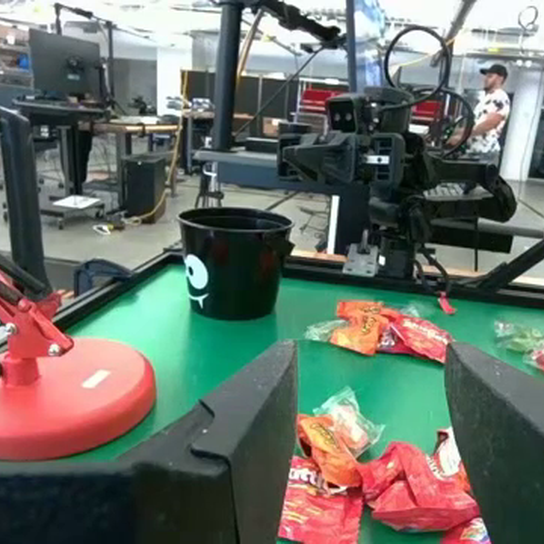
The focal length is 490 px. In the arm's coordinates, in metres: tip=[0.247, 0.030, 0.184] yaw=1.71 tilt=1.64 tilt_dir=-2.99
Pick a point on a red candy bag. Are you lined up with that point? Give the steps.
Red candy bag: pixel (322, 511)
Going straight down, the gripper lands: below the image
Offset right in the image ≈ 0.000 m
Offset up in the image ≈ 0.157 m
Image right, in the arm's axes = (cos(yaw), sin(yaw)) = (cos(1.71), sin(1.71)) = (-0.139, 0.990)
Image up, in the arm's axes = (-sin(yaw), cos(yaw)) = (-0.990, -0.139)
Move = offset right × image right + offset up × image up = 0.000 × (-0.139, 0.990) + 0.157 × (-0.990, -0.139) = (-0.155, -0.022) m
Target = tip + move = (0.247, 0.030) + (-0.155, -0.022) = (0.092, 0.008) m
Length of the move = √((-0.155)² + (-0.022)²) = 0.157 m
Lined up (within 0.02 m)? 0.157 ≥ 0.02, so no
